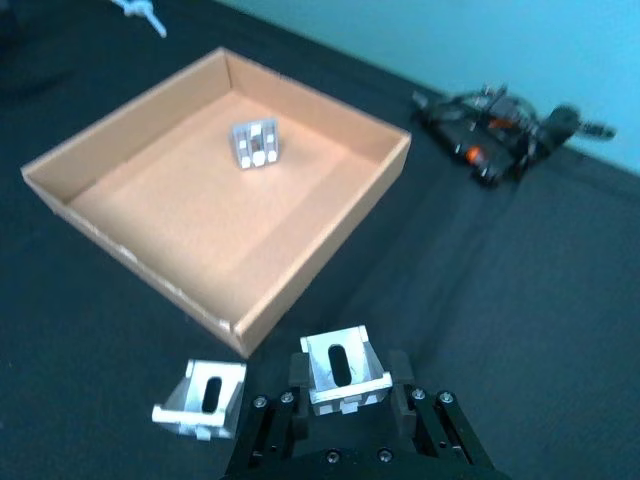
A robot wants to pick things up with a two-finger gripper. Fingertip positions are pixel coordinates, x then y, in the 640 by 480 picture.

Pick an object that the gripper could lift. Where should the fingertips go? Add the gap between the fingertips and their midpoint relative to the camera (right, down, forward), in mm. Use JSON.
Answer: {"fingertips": [[109, 279], [139, 248]], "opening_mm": 29, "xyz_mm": [-134, 16, 270]}

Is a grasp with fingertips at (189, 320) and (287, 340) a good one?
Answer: No

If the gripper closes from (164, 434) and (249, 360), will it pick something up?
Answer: No

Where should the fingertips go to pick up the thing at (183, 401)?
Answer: [[158, 391], [260, 400]]

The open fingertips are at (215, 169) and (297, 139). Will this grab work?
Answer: Yes

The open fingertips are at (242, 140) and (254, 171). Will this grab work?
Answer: Yes

